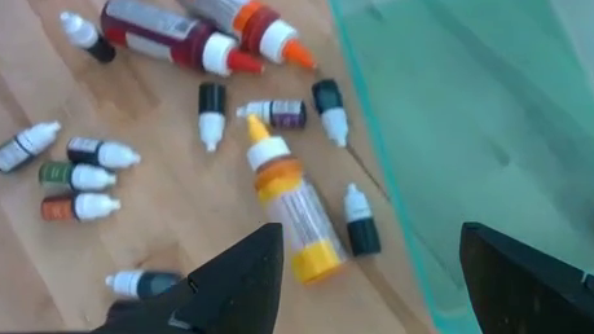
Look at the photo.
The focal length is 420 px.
Where along the depth axis is the green container at (540, 118), counting from the camera (inches)? Reply in plain English. Answer: The camera's distance to the green container at (540, 118) comes out to 12.0 in.
how much do i slide the jaws over and up or down so they're lined up on the red-capped bottle at (180, 39)
In inches, please. Reply in plain English. Answer: For the TCP to aim directly at the red-capped bottle at (180, 39), the required in-plane correction is 4.8 in to the left and 1.6 in up.
Does the yellow bottle at (286, 194) lie closer than 10 in to the tips of the claw? Answer: Yes
find the forward offset of the red-capped bottle at (180, 39) from the fingertips along the tool axis
In inches, please. Reply in plain English. Answer: Ignoring sideways offset, the red-capped bottle at (180, 39) is ahead of the fingertips along the tool axis by 8.2 in.
